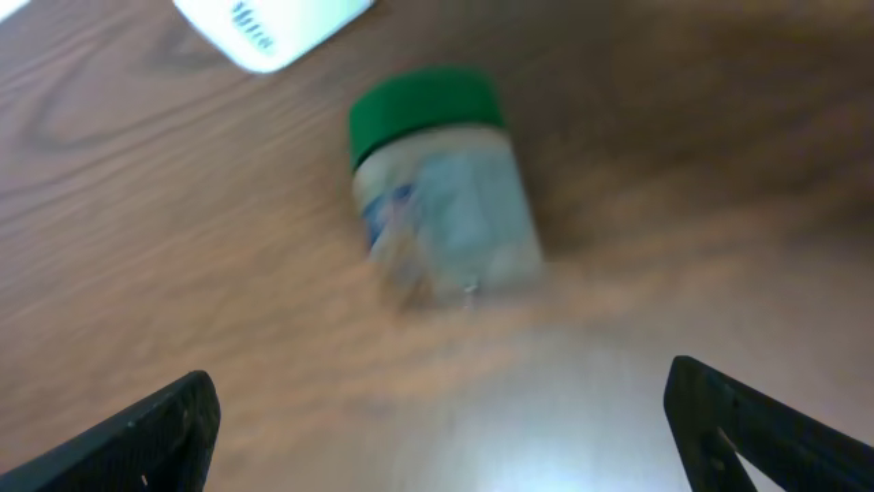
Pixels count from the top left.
| fingertips to the small jar at (444,205) along approach axis (cm) | 7.3 |
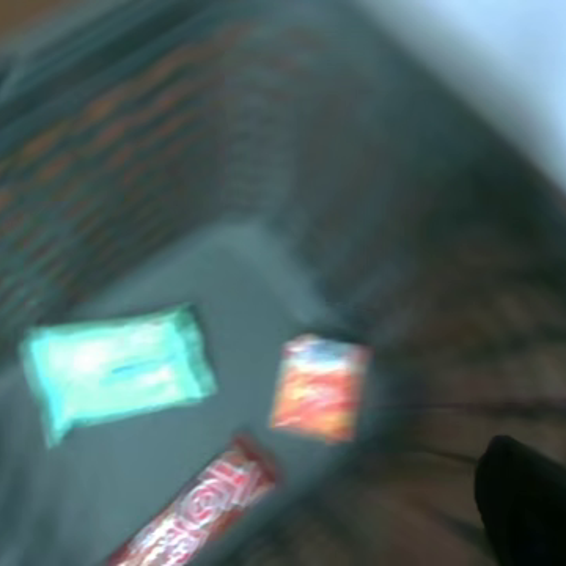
| fingertips to the red bar along approach axis (cm) | 20.6 |
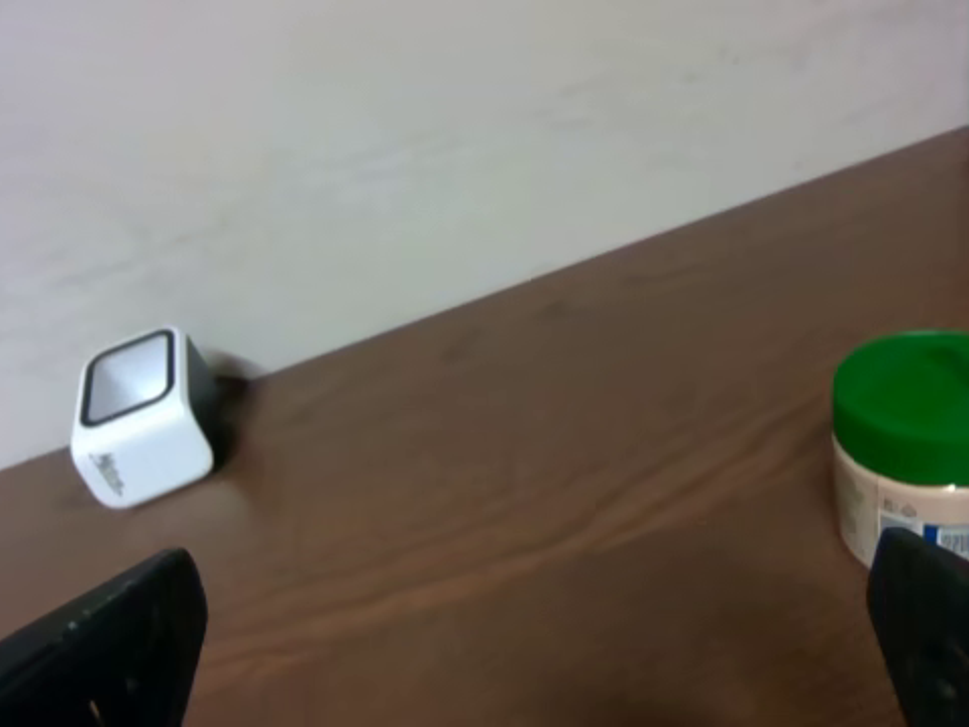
| fingertips to the jar along approach axis (cm) | 11.3 |
